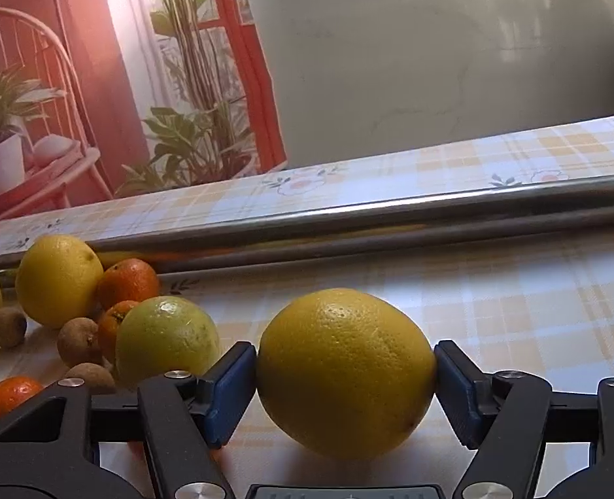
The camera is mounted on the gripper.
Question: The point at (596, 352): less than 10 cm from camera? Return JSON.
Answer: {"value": false}

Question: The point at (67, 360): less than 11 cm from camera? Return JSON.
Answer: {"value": false}

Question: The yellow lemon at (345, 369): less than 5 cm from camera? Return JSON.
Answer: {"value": false}

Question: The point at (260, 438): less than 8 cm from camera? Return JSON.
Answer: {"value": false}

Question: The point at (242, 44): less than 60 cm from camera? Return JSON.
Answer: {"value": false}

